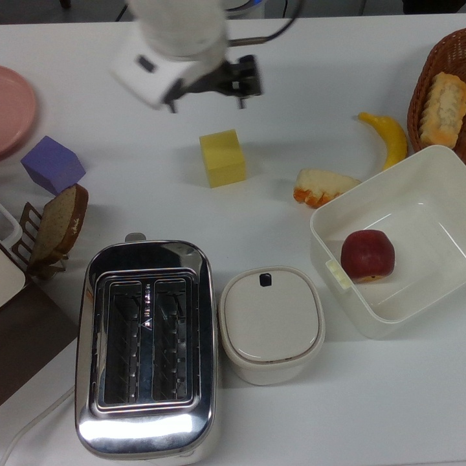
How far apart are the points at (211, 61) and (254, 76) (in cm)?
10.7
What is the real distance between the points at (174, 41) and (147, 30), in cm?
2.7
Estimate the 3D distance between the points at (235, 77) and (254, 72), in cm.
3.3
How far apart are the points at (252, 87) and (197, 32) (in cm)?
18.2
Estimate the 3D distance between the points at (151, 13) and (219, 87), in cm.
21.3
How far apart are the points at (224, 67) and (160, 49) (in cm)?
11.4
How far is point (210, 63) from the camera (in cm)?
60.2
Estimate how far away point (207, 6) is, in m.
0.515
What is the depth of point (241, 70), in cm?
69.0
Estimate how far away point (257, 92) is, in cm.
73.3
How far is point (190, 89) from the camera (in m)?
0.659
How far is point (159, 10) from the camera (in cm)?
49.1
